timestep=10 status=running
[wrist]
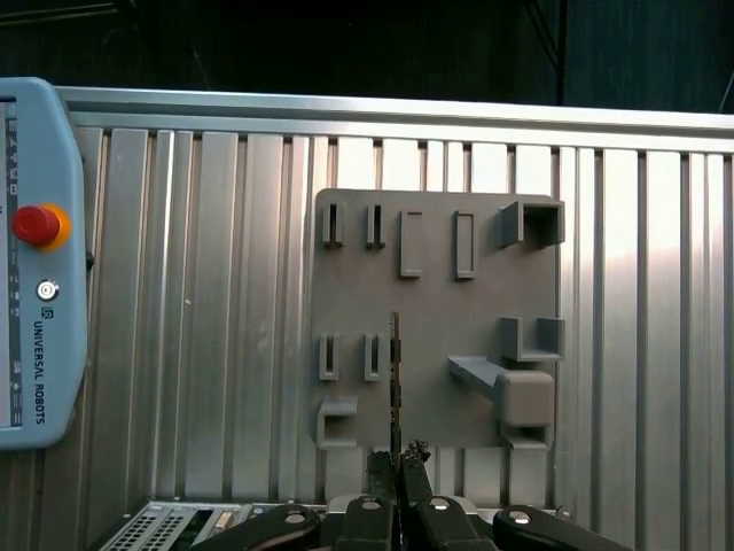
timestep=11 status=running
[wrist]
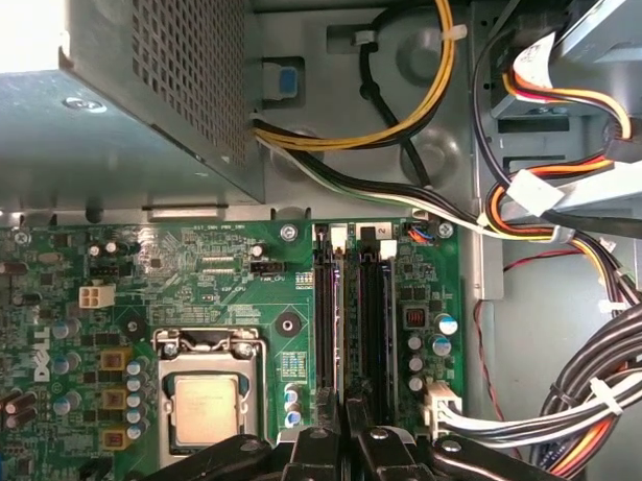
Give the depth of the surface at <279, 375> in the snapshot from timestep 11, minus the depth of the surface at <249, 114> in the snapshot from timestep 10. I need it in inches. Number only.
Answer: -8.0
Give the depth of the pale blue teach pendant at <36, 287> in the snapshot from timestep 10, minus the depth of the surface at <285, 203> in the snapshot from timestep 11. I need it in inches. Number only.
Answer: 5.6
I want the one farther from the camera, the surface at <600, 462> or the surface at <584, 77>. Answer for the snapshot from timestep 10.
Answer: surface at <584, 77>
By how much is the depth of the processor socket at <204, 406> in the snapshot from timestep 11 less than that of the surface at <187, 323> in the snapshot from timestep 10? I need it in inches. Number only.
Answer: 7.7
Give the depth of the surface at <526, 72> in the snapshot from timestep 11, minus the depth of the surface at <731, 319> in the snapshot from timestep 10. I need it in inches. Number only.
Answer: -10.2
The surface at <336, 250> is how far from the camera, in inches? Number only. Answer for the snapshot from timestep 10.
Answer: 15.1
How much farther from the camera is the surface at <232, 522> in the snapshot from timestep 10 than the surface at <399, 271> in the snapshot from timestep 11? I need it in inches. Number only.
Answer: 5.8
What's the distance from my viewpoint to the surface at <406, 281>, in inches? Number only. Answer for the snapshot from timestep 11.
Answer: 7.5
